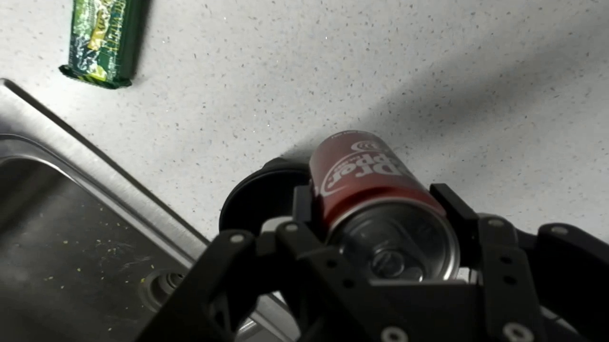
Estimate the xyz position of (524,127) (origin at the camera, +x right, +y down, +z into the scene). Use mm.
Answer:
(198, -37, 318)

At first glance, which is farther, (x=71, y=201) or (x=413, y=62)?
(x=71, y=201)

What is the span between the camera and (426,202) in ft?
0.425

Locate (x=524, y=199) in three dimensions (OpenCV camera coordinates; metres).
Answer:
(0.220, 0.033, 0.352)

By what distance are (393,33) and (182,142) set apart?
0.208 meters

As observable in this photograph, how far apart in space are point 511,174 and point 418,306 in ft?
1.005

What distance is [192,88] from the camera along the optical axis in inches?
11.80

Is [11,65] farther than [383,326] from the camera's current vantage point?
Yes

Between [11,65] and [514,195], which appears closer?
[11,65]

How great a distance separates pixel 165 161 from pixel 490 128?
305 millimetres

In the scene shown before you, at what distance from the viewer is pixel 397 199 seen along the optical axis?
128 mm

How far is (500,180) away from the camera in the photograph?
34.2cm

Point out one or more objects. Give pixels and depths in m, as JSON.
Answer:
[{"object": "bowl", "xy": [259, 200], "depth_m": 0.279}]

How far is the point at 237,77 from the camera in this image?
0.970ft

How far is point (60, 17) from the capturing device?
0.274 metres

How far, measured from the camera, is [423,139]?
0.322 meters

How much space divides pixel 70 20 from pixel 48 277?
46.8cm

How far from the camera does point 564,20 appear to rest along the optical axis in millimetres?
278
